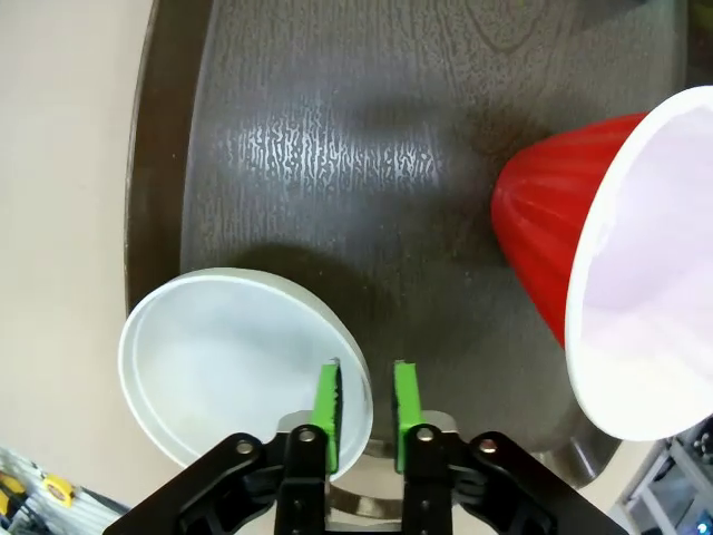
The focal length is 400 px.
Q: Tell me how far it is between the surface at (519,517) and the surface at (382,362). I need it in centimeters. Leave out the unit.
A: 12.9
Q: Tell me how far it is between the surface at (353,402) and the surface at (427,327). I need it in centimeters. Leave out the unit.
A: 5.9
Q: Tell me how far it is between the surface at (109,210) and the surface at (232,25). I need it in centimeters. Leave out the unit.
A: 11.3
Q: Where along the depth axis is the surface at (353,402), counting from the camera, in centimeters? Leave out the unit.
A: 16.0
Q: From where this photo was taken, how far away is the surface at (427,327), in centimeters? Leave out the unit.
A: 19.8
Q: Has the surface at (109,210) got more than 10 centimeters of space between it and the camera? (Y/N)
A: Y
